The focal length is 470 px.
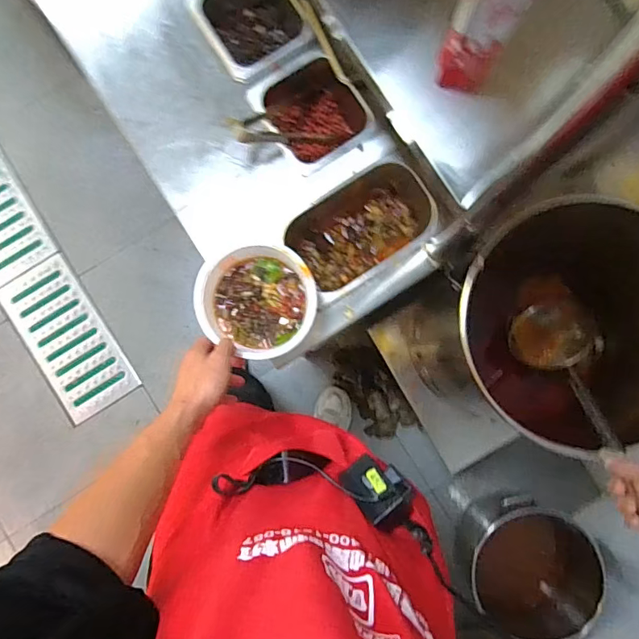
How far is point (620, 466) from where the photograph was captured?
0.527 metres

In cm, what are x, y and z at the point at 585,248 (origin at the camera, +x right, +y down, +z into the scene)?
(48.4, -12.9, 85.2)

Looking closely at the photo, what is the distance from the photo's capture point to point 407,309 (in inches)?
44.54

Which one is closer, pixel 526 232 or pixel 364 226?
pixel 364 226

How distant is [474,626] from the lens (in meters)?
1.297

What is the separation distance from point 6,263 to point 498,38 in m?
1.578

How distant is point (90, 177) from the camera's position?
1503 mm

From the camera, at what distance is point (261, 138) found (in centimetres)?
70.8

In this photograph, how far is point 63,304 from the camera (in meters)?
1.497

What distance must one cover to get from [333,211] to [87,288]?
1.034 metres

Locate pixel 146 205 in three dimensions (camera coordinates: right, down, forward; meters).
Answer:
(-0.545, -0.357, 1.490)

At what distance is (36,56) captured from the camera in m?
1.458

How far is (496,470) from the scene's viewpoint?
1.389 m

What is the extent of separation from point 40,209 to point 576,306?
5.147 ft

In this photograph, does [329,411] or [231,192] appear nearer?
[231,192]

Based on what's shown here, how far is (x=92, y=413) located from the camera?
4.818ft

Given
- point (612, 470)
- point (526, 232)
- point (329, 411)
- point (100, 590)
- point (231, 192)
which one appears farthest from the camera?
point (329, 411)

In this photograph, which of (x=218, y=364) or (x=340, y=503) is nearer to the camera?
(x=340, y=503)

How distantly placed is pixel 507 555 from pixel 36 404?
152.7cm

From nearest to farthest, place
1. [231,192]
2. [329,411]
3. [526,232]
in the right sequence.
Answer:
[231,192]
[526,232]
[329,411]

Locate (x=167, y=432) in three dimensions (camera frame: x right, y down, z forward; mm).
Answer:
(-162, 120, 498)

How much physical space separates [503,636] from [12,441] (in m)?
1.533

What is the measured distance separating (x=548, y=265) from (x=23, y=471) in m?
1.545
